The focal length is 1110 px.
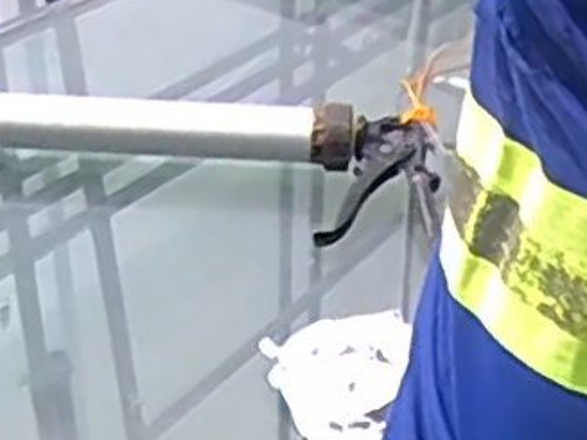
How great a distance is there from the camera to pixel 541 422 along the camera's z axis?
0.897 ft

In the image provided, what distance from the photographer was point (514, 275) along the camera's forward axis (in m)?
0.266

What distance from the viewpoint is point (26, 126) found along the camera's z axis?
109.3 centimetres

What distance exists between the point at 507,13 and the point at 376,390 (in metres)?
0.579

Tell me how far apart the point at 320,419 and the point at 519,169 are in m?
0.539

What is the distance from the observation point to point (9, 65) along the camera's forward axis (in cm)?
143.6

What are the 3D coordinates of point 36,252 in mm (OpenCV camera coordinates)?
(-656, 84, 2826)

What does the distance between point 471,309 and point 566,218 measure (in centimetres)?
4.8

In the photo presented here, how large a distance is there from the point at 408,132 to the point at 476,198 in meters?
0.822

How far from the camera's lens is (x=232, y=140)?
1074 millimetres

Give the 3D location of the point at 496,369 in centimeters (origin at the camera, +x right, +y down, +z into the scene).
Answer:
(5.0, 3.7, 27.4)

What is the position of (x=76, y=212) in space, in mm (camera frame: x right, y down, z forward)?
(-574, -17, 2927)

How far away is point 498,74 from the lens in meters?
0.260

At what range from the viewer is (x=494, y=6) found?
0.252m

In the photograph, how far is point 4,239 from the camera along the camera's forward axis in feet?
9.121

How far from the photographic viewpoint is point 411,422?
1.043 ft
